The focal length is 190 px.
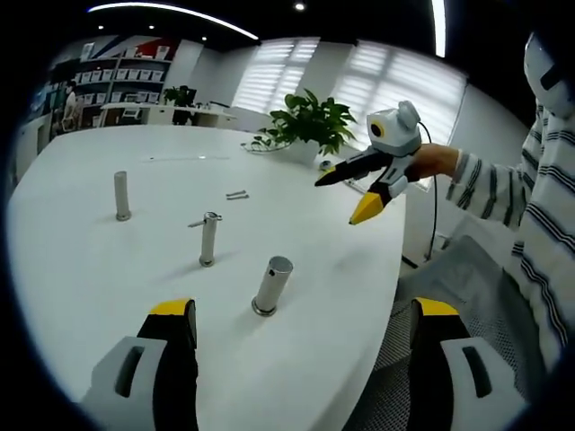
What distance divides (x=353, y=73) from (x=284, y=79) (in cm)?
126.2

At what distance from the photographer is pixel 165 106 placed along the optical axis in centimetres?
180.4

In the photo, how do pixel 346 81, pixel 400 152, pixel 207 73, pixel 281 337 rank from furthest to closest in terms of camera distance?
pixel 207 73 > pixel 346 81 > pixel 400 152 > pixel 281 337

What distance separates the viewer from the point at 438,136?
5.573 ft

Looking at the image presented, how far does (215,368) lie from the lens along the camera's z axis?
0.104 m

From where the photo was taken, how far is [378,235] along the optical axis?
1.531 ft

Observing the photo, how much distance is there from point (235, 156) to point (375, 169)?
0.485 m

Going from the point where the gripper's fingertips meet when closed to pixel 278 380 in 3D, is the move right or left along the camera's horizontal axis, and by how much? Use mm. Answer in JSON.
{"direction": "left", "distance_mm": 22}

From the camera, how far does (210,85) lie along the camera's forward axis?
370.4 centimetres

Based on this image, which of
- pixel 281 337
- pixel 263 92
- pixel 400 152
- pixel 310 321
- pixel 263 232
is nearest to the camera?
pixel 281 337

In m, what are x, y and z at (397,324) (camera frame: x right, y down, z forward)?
(0.144, 0.156, 0.224)

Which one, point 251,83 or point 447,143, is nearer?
point 447,143

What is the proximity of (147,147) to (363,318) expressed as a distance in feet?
2.206

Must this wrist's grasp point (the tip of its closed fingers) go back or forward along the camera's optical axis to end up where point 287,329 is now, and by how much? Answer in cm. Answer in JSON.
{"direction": "forward", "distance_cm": 5.0}

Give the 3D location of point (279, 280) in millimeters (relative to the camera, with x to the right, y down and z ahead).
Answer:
(-16, 49, 147)

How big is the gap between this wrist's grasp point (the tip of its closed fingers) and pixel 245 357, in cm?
7.6

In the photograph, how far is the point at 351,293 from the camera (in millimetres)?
245

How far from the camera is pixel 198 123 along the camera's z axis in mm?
2955

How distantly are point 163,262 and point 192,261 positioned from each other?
0.119 feet

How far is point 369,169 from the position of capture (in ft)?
0.968

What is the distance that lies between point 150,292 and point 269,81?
149.27 inches

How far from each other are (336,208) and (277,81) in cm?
334.4

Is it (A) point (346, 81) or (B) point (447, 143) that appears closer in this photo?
(B) point (447, 143)

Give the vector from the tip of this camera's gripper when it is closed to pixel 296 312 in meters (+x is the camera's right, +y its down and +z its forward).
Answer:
(-0.007, 0.041, 0.073)

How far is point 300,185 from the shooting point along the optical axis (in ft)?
1.878

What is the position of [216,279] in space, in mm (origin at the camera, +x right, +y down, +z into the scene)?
(-90, 64, 183)

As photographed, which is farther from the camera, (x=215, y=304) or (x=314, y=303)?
(x=314, y=303)
